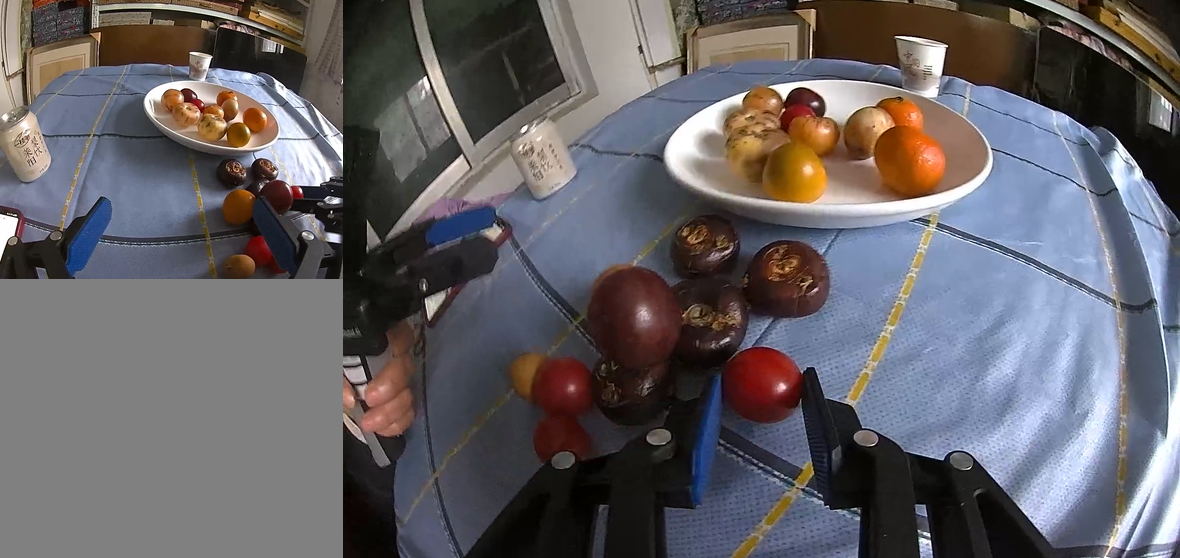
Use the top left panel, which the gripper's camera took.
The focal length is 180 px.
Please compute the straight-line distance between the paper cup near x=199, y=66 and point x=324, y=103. 148.0cm.
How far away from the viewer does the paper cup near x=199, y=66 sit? 49.7cm.
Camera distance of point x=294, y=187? 18.5cm.
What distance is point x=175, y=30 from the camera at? 114.1cm.
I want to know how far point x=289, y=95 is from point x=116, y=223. 68.7cm.
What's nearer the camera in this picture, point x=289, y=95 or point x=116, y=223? Point x=116, y=223.
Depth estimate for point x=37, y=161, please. 18.0cm.
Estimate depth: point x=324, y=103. 114.7cm.
